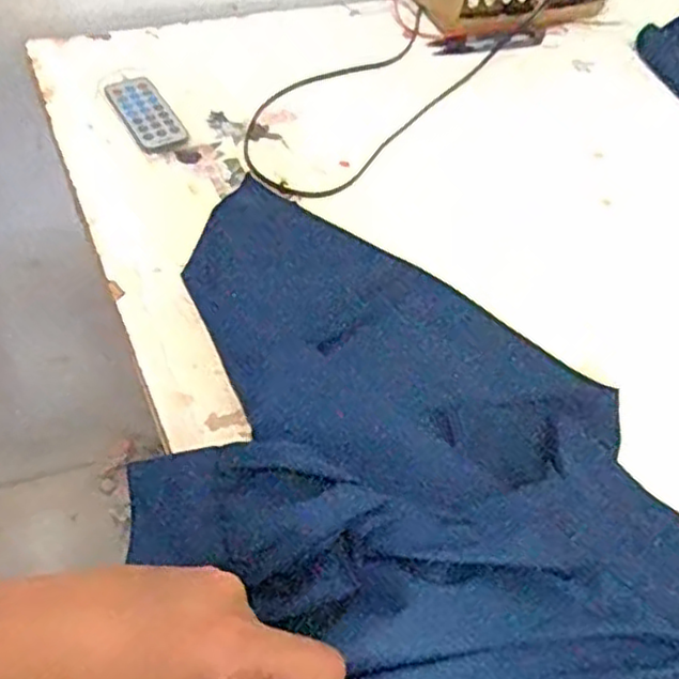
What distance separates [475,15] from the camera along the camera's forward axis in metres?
0.717

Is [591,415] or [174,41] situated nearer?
[591,415]

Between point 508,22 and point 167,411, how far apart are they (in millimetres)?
515

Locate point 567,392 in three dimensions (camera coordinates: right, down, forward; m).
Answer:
(0.141, 0.034, 0.483)

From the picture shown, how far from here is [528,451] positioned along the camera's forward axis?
0.428 metres

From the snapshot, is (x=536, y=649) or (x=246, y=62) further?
(x=246, y=62)

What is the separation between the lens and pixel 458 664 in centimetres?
33.2

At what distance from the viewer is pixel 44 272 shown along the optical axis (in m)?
0.857

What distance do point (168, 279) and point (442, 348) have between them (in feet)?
0.619

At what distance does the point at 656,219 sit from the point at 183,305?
0.373 metres

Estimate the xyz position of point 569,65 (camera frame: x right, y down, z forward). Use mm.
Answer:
(209, -252, 727)

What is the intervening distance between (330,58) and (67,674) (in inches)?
22.01

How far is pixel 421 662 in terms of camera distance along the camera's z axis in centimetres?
32.8

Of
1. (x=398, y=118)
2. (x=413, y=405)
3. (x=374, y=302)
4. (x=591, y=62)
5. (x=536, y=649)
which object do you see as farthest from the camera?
(x=591, y=62)

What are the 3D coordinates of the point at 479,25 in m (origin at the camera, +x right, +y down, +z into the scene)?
(0.126, -0.289, 0.719)

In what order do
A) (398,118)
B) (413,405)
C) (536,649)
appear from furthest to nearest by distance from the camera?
(398,118)
(413,405)
(536,649)

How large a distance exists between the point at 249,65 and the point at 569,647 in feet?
1.656

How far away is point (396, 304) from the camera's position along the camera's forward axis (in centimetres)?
51.8

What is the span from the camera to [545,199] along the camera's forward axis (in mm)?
611

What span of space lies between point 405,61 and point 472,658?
526mm

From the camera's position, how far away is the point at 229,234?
1.697 feet

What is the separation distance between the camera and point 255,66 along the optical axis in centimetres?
63.6
